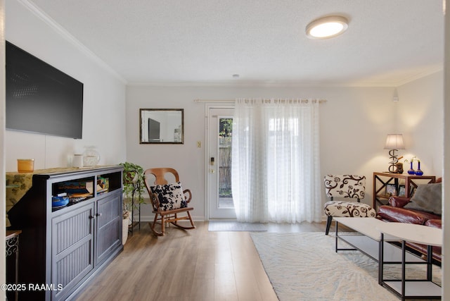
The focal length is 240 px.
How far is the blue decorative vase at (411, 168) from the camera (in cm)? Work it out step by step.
Opposite edges: (411, 160), (414, 174)
Physical size ~ 21.5 cm
Size in the image = sqrt((414 - 411)**2 + (174 - 160)**2) = 14 px
Distance from the camera = focal length * physical size / size in the image = 240 * 21.5 / 14 = 368.6 cm
